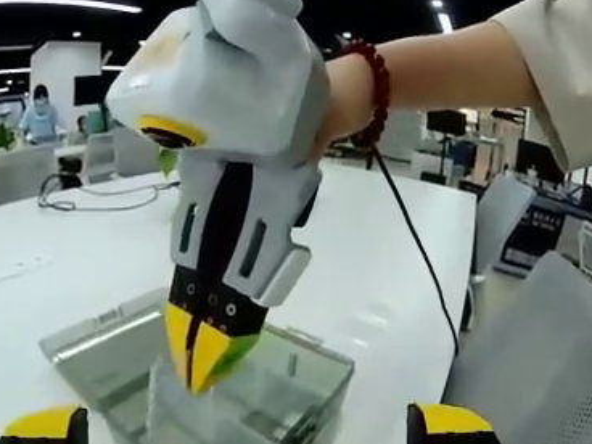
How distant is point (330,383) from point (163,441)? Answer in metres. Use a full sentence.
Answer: Point (330,383) lies at a distance from point (163,441) of about 0.140m.
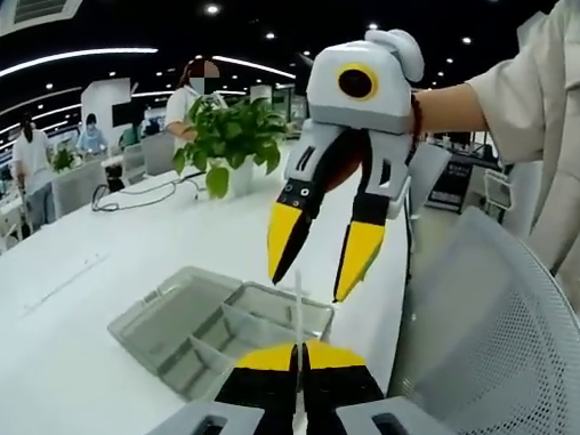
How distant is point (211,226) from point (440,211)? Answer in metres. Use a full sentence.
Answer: Point (211,226) lies at a distance from point (440,211) of about 2.869m.
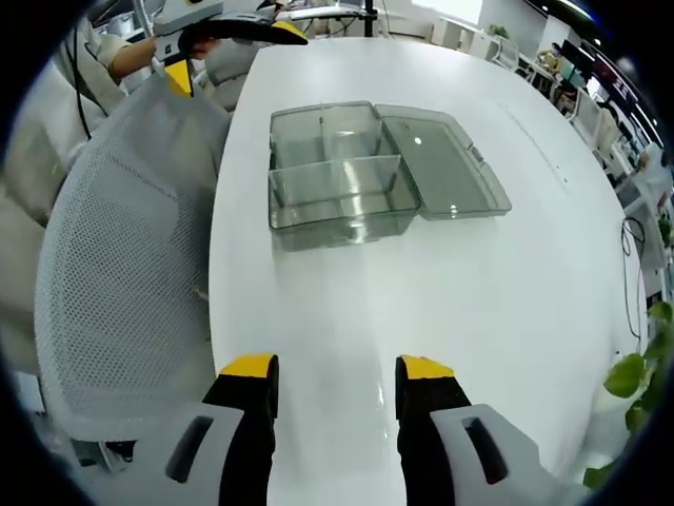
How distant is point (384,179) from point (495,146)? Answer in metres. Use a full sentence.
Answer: Point (384,179) lies at a distance from point (495,146) of about 0.238m.
